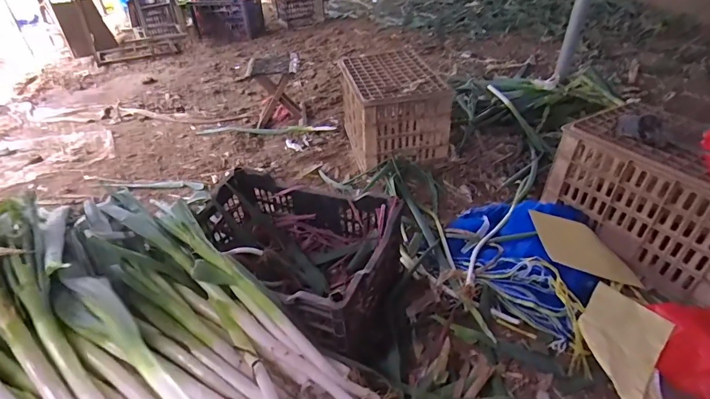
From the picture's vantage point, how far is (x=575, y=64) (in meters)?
2.245

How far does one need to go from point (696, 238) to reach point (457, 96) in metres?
1.171

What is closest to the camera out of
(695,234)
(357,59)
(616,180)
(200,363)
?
(200,363)

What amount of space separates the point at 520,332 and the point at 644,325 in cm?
24.7

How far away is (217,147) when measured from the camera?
169.6 cm

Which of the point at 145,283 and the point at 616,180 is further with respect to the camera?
the point at 616,180

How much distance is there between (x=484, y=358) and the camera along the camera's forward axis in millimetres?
844

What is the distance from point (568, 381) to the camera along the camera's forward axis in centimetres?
82.2

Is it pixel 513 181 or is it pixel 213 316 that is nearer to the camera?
pixel 213 316

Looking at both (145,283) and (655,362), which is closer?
(145,283)

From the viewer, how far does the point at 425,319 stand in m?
0.964

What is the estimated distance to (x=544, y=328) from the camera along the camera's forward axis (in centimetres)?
89.6

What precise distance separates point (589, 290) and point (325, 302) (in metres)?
0.615

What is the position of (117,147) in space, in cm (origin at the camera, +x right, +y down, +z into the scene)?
(-107.9, -23.4, 178.0)

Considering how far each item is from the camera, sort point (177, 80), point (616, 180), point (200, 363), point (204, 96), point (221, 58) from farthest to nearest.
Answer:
point (221, 58), point (177, 80), point (204, 96), point (616, 180), point (200, 363)

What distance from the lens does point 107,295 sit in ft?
2.003

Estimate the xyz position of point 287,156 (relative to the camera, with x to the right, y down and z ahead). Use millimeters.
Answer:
(-279, -179, 1622)

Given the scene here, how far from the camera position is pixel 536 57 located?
2.420 meters

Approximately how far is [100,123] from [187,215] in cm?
156.1

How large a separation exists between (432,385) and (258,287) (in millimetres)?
400

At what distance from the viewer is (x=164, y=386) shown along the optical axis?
0.491 m

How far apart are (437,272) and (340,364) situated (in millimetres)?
430

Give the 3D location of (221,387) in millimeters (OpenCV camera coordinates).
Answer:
(-216, 304, 632)
